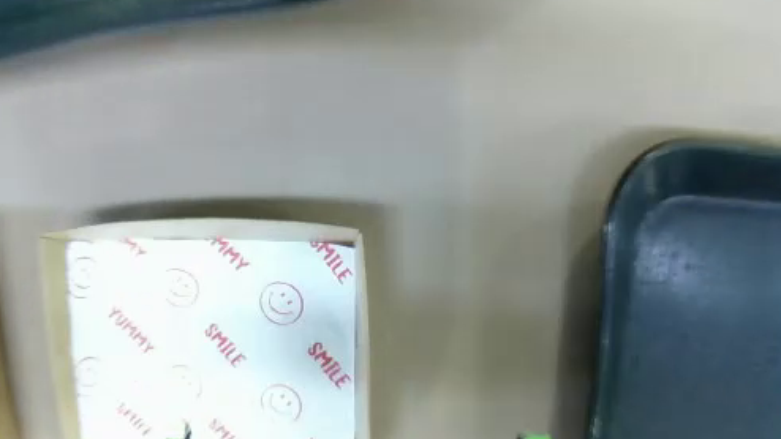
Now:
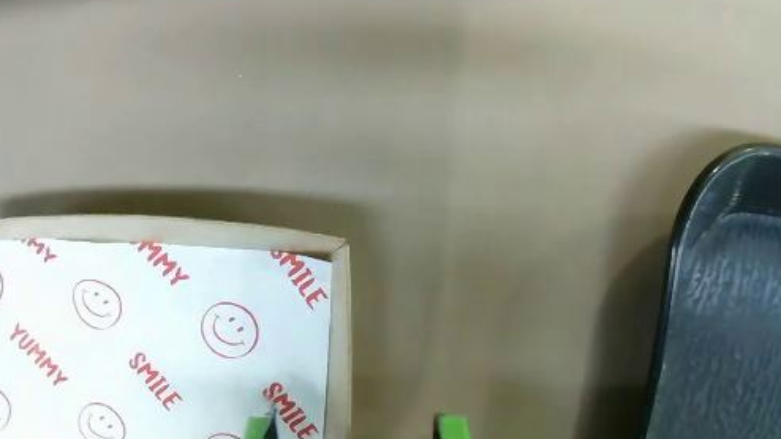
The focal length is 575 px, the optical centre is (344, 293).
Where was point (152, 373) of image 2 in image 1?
[223, 339]
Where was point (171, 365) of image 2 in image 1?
[237, 332]
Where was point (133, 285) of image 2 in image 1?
[207, 271]
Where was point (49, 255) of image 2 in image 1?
[141, 251]
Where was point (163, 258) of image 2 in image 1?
[230, 250]
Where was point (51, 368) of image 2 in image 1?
[142, 340]
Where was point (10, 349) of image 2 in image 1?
[108, 326]
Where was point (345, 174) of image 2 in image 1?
[363, 182]
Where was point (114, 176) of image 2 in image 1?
[189, 189]
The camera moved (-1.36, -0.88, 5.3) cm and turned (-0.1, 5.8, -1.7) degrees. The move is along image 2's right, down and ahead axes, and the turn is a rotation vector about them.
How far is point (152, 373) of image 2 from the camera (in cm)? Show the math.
Match in image 1: (223, 339)
Lens distortion: too large to triangulate
Estimated depth ≈ 17.6 cm
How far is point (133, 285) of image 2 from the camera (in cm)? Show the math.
Match in image 1: (207, 271)
Lens distortion: too large to triangulate
Estimated depth ≈ 16.8 cm
